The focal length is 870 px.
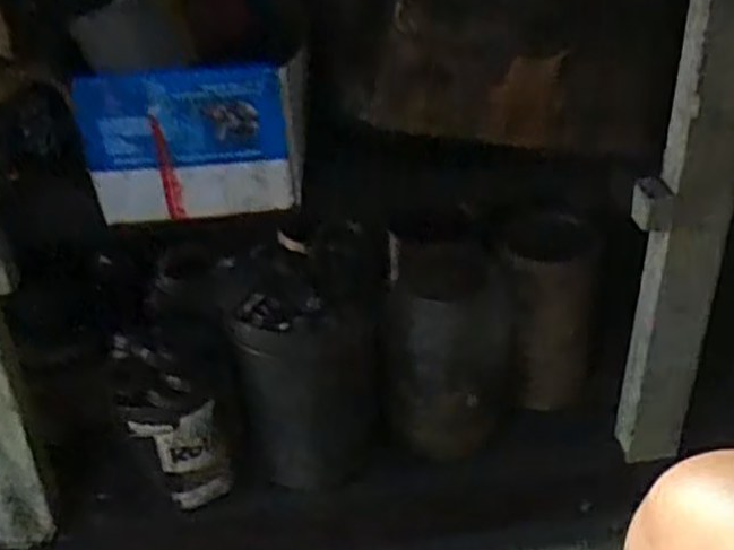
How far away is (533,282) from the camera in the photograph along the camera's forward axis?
1002 millimetres

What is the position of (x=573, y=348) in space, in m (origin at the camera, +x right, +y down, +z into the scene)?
(0.251, 0.089, 1.040)

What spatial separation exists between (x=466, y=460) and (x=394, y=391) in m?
0.147

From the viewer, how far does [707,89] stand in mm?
806

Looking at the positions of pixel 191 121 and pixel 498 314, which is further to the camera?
pixel 498 314

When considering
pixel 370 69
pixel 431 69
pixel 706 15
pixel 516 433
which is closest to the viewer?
pixel 706 15

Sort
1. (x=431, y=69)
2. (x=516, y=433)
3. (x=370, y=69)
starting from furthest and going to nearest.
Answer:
1. (x=516, y=433)
2. (x=370, y=69)
3. (x=431, y=69)

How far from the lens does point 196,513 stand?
39.39 inches

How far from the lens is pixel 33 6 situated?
80.9 cm

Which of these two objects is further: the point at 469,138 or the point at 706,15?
the point at 469,138

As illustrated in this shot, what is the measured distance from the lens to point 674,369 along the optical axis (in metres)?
0.956

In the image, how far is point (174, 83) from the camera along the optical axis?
2.491 ft

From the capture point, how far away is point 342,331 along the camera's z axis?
93.0 cm

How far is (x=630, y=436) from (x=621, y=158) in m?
0.327

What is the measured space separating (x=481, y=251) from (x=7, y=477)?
1.879 feet

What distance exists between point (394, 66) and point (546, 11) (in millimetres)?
179

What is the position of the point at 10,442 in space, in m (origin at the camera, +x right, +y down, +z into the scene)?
(-0.364, 0.172, 0.899)

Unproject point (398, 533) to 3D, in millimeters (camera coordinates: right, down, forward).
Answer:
(39, 320, 1058)

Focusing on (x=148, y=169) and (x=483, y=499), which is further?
(x=483, y=499)

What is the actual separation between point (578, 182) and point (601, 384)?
26.8 cm

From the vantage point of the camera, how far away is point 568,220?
979 millimetres

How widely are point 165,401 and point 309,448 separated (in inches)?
7.01

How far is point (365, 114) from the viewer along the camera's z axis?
0.877 metres
